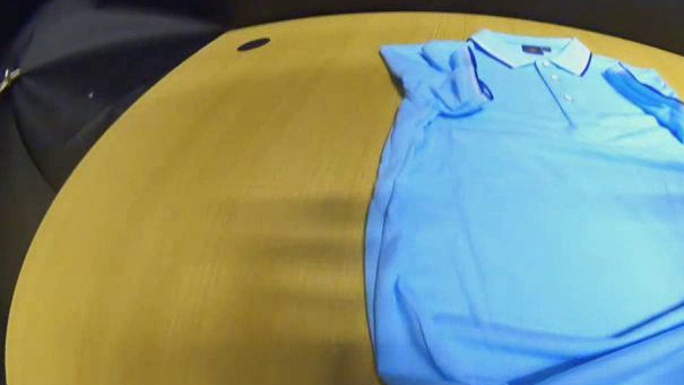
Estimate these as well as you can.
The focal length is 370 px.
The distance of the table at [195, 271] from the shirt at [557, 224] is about 24 centimetres.
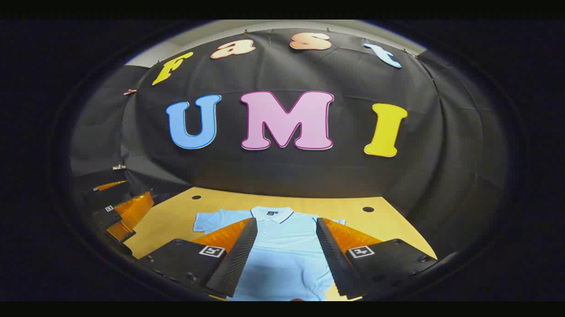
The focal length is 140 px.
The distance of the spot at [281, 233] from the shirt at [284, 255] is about 11 centimetres.
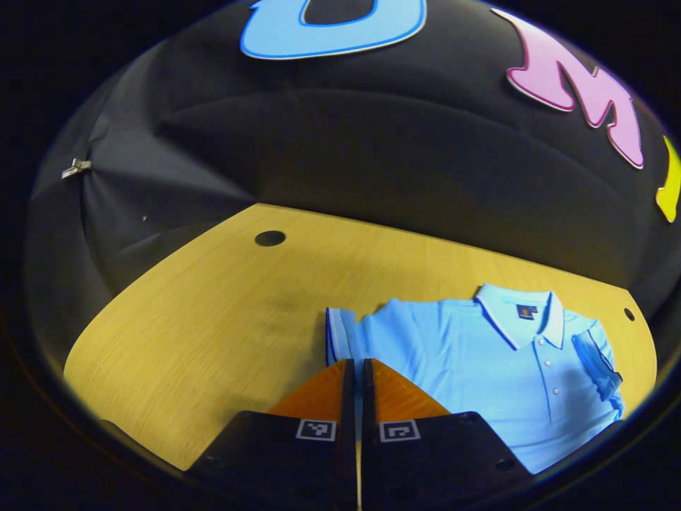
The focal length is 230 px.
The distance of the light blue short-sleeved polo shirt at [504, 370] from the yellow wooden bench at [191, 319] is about 34 centimetres.
